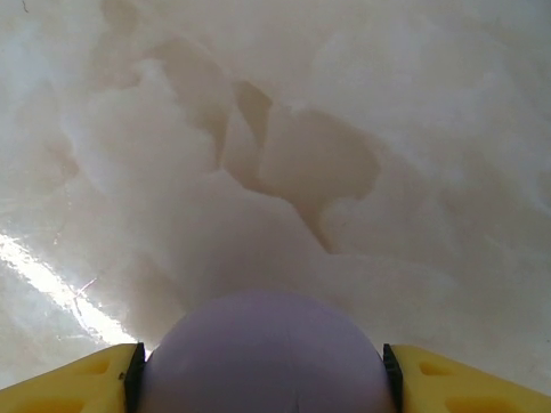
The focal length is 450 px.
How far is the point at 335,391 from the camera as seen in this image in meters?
0.075

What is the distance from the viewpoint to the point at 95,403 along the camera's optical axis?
0.222 feet

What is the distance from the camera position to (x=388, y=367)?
81 millimetres

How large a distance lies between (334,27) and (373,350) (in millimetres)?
70

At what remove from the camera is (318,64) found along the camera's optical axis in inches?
4.07

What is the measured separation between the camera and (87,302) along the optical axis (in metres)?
0.112

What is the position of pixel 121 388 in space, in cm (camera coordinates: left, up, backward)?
(2.6, -3.0, -7.4)

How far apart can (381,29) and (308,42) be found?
0.017 meters

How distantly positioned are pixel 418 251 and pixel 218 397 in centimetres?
6.2

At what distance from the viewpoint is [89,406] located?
0.067 meters

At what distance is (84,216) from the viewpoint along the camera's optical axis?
0.108m

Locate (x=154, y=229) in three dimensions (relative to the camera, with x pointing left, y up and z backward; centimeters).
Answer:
(3.0, -0.6, -10.9)

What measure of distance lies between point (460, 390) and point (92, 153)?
0.296 feet

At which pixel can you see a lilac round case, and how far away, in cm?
(265, 386), 7.5 cm

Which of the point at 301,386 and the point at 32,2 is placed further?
the point at 32,2

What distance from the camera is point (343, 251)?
0.367 ft

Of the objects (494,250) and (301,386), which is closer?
(301,386)

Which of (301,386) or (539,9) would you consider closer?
(301,386)
